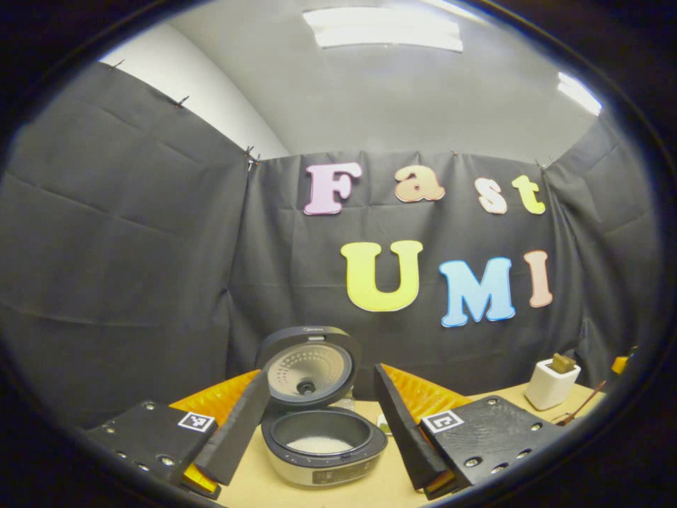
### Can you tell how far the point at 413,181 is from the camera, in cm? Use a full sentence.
The range from the camera to the point at 413,181 is 114.5 centimetres.

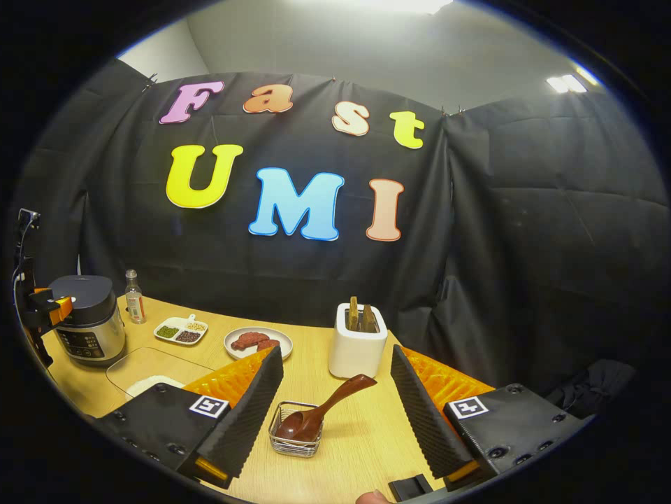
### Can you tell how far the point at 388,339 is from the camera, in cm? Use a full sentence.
The range from the camera to the point at 388,339 is 69.1 centimetres.

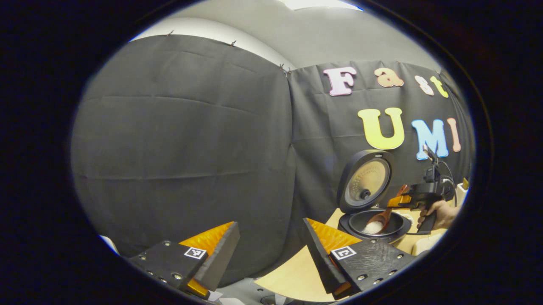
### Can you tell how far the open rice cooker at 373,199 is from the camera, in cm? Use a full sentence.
The range from the camera to the open rice cooker at 373,199 is 40.9 centimetres.

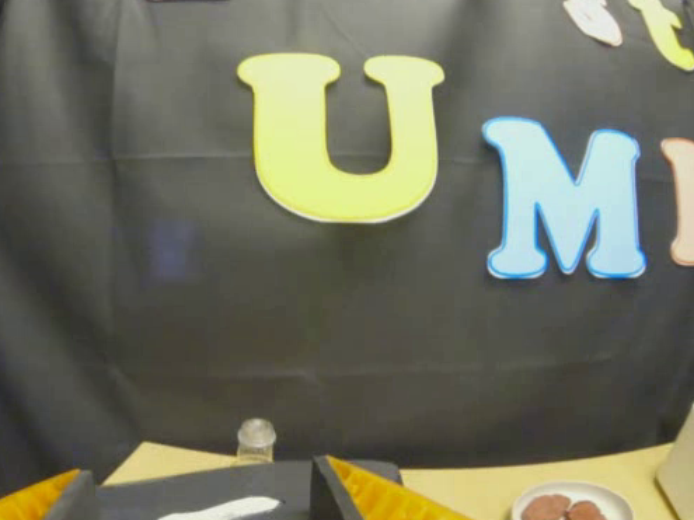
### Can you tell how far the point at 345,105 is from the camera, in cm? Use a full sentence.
The range from the camera to the point at 345,105 is 76.0 centimetres.

